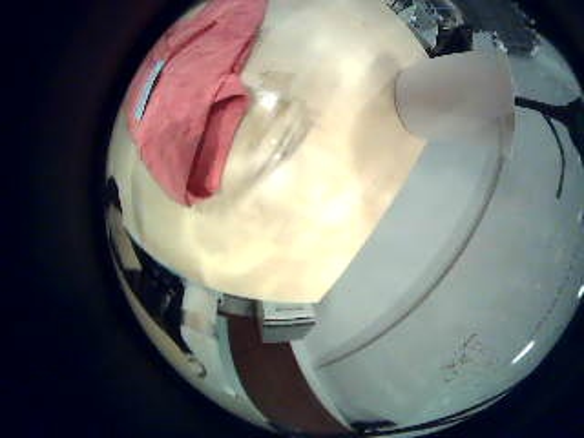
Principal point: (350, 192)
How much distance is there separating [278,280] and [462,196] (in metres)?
0.78

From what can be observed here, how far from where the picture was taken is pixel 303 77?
15.2cm

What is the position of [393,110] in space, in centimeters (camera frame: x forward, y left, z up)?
(24.1, -8.6, 16.5)

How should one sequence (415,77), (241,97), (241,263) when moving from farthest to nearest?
(241,263) → (415,77) → (241,97)

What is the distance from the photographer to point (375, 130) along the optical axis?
0.24 m

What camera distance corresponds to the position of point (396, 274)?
0.63 meters

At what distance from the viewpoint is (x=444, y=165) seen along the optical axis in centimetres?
63.1

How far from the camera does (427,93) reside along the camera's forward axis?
164 millimetres

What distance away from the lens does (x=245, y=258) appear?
20.4 centimetres

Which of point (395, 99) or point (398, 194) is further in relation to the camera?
point (398, 194)

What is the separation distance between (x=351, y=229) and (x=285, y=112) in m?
0.26

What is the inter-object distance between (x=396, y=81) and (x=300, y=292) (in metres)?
0.55

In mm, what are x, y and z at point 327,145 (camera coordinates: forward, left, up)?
(209, 36, 76)

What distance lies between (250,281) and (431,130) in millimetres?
484

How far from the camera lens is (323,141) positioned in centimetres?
20.4

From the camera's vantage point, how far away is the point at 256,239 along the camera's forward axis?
20.5 centimetres

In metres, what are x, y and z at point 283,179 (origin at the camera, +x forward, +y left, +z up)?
(0.196, 0.101, 0.020)

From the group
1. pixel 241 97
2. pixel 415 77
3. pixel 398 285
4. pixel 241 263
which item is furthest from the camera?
pixel 398 285

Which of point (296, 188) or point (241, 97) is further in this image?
point (296, 188)

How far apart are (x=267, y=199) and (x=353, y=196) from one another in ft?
0.51

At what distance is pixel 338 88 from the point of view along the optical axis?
0.594 feet

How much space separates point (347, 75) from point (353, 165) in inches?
6.07

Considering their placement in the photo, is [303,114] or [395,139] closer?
[303,114]
